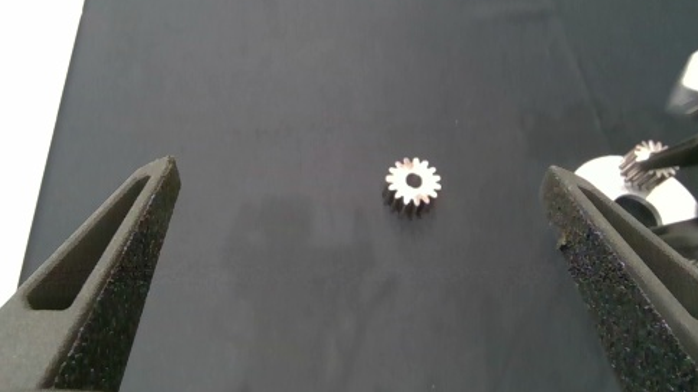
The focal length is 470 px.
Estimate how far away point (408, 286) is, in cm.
42.0
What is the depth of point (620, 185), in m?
0.465
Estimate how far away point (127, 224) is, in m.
0.095
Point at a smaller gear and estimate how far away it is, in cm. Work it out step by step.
Pixel: (413, 179)
Endpoints: (391, 167), (429, 205)
Apparent size = sqrt((429 - 391)^2 + (205 - 167)^2) = 54 px
Real size ≈ 5.0 cm
Depth = focal length * real size / apparent size = 470 * 5.0 / 54 = 43.5 cm
